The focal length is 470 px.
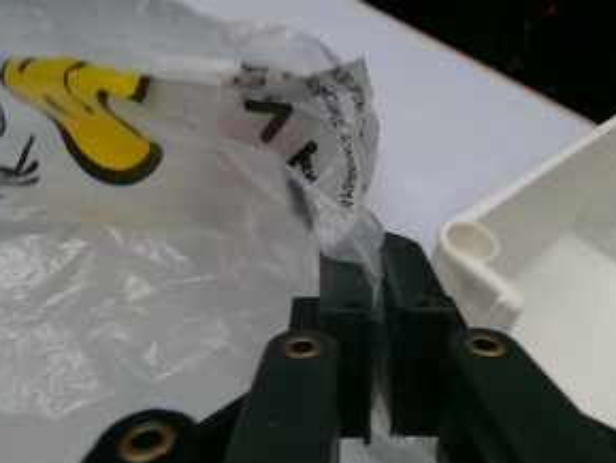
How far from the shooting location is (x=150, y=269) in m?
0.217

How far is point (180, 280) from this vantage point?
8.47 inches

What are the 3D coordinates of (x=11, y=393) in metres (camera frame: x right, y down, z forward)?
(-0.112, 0.062, 0.179)

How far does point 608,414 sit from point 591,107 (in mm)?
1809

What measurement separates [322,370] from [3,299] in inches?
7.62

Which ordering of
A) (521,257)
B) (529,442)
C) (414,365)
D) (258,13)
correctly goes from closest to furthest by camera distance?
1. (529,442)
2. (414,365)
3. (521,257)
4. (258,13)

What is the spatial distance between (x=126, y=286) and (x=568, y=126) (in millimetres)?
357

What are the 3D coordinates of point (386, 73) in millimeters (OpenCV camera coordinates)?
(69, -138, 403)

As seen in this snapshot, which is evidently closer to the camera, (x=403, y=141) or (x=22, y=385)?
(x=22, y=385)

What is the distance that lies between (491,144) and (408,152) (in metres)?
0.072

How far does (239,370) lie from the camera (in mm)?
192

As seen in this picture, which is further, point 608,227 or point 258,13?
point 258,13

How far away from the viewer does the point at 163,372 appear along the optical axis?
0.621 ft

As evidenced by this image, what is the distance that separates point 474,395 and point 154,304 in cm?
17.5

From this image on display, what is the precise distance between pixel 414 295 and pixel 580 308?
0.657ft

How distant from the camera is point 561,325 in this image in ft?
0.737

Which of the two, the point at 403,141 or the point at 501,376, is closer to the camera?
the point at 501,376

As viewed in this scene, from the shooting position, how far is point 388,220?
0.268 metres

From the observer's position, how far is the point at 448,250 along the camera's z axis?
14.2cm

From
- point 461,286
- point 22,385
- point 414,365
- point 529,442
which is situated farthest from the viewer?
point 22,385

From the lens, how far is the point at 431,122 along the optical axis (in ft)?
1.161

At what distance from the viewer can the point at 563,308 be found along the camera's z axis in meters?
0.232

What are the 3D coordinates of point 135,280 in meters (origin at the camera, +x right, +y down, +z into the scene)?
(-0.078, 0.022, 0.214)
